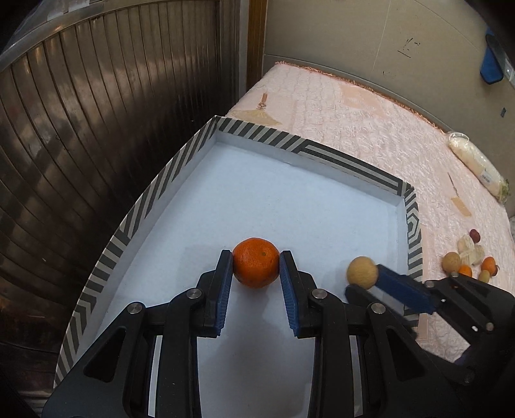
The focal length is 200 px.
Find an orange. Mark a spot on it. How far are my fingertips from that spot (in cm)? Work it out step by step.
Where the fingertips would meet: at (254, 261), depth ≈ 13.1 cm
Orange: at (254, 257), depth ≈ 11.8 cm
Forward = object depth - fingertip depth = 11.8 - 13.1 = -1.3 cm
Right of the fingertips ≈ 0.0 cm
Down from the fingertips ≈ -0.6 cm
Total distance = √(forward² + right² + down²) = √((-1.3)² + 0.0² + (-0.6)²) = 1.4 cm
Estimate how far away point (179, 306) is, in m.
0.070
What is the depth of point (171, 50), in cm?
24.2
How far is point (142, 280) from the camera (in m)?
0.131
